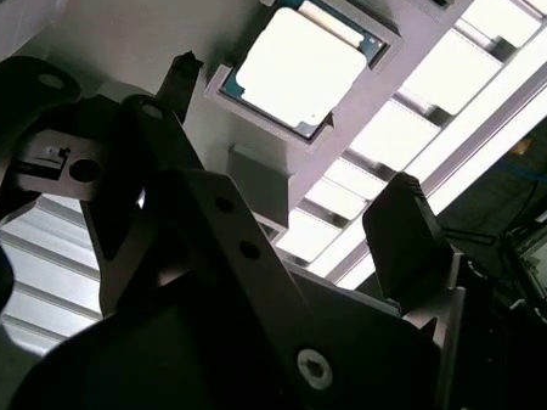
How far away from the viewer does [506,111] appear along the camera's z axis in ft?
0.75

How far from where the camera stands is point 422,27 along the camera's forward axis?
19.5 cm

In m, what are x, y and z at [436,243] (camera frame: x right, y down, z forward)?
(0.042, 0.010, 0.127)

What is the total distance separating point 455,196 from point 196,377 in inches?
8.77

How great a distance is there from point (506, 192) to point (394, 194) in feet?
4.19

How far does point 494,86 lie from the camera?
0.22 metres

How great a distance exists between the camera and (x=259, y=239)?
85 millimetres

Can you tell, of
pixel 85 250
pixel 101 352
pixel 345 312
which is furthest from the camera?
pixel 85 250

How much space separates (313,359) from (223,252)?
2.2 cm

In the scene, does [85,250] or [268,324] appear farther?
[85,250]

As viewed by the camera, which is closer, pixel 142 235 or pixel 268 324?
pixel 268 324

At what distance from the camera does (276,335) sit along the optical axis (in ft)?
0.22

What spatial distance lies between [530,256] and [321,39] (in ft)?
4.11

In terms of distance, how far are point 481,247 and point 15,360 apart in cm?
138.3

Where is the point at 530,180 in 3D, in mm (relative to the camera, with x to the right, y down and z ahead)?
(665, -64, 1263)

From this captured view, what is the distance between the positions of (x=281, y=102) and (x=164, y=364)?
6.06 inches

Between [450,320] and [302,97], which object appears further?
[302,97]

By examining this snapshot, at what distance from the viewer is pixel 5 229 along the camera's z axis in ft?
0.92

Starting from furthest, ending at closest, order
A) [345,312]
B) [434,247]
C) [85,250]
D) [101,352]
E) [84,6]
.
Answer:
[85,250], [84,6], [434,247], [345,312], [101,352]

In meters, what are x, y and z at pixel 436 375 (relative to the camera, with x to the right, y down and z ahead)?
(0.027, 0.028, 0.083)

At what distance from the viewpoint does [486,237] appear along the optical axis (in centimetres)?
121.1

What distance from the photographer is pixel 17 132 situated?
3.35 inches

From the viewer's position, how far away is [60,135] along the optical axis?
96 millimetres
